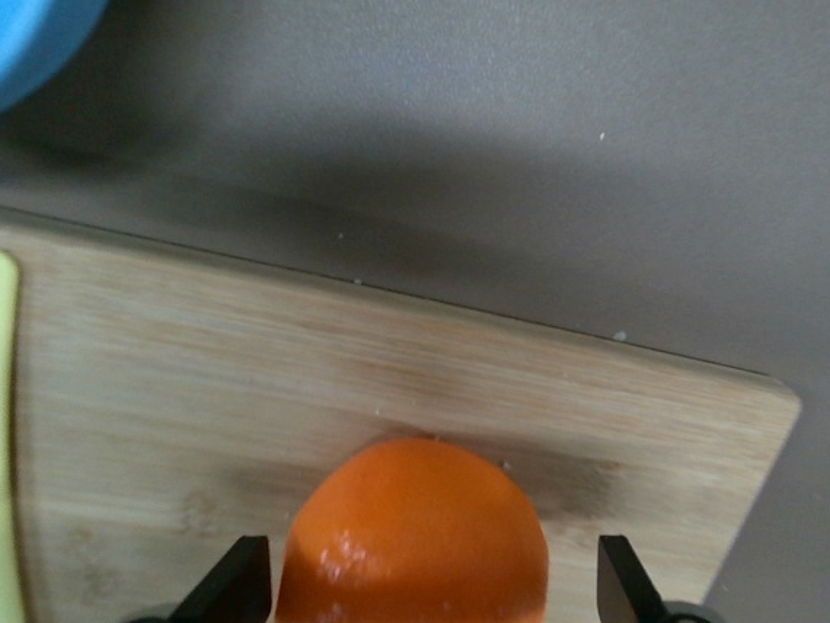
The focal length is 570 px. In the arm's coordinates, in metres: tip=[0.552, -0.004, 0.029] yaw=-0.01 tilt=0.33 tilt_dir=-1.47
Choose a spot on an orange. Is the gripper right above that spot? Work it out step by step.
Orange: pixel (415, 569)
Spot straight below the gripper: (436, 476)
Gap right in the picture ~ -0.002 m
Gap up in the picture ~ 0.026 m (measured in the arm's xy plane; from this camera angle, the point appears below the landing spot)
Picture right, in the arm's axes = (cos(yaw), sin(yaw)) = (cos(-0.01), sin(-0.01)) = (1.000, -0.010)
Picture up, in the arm's axes = (-sin(yaw), cos(yaw)) = (0.010, 1.000)
Move = gap right * picture right + gap up * picture up = -0.002 * (1.000, -0.010) + 0.026 * (0.010, 1.000) = (-0.002, 0.026) m
Goal = tip + move = (0.552, -0.004) + (-0.002, 0.026) = (0.550, 0.022) m
Distance to move = sqrt((-0.002)**2 + 0.026**2) = 0.026 m
Lined up (within 0.02 m)? 0.026 >= 0.02, so no
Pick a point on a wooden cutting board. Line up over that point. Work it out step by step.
Wooden cutting board: pixel (195, 387)
Spot straight below the gripper: (436, 476)
Gap right in the picture ~ -0.068 m
Gap up in the picture ~ 0.044 m
Picture right, in the arm's axes = (cos(yaw), sin(yaw)) = (cos(-0.01), sin(-0.01)) = (1.000, -0.010)
Picture up, in the arm's axes = (-sin(yaw), cos(yaw)) = (0.010, 1.000)
Move = gap right * picture right + gap up * picture up = -0.068 * (1.000, -0.010) + 0.044 * (0.010, 1.000) = (-0.068, 0.045) m
Goal = tip + move = (0.552, -0.004) + (-0.068, 0.045) = (0.484, 0.041) m
Distance to move = sqrt((-0.068)**2 + 0.045**2) = 0.082 m
Lined up already (within 0.02 m)? 0.082 >= 0.02, so no
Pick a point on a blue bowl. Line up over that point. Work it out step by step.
Blue bowl: pixel (47, 15)
Spot straight below the gripper: (436, 476)
Gap right in the picture ~ -0.059 m
Gap up in the picture ~ 0.136 m
Picture right, in the arm's axes = (cos(yaw), sin(yaw)) = (cos(-0.01), sin(-0.01)) = (1.000, -0.010)
Picture up, in the arm's axes = (-sin(yaw), cos(yaw)) = (0.010, 1.000)
Move = gap right * picture right + gap up * picture up = -0.059 * (1.000, -0.010) + 0.136 * (0.010, 1.000) = (-0.058, 0.137) m
Goal = tip + move = (0.552, -0.004) + (-0.058, 0.137) = (0.494, 0.133) m
Distance to move = sqrt((-0.058)**2 + 0.137**2) = 0.149 m
Lined up already (within 0.02 m)? 0.149 >= 0.02, so no
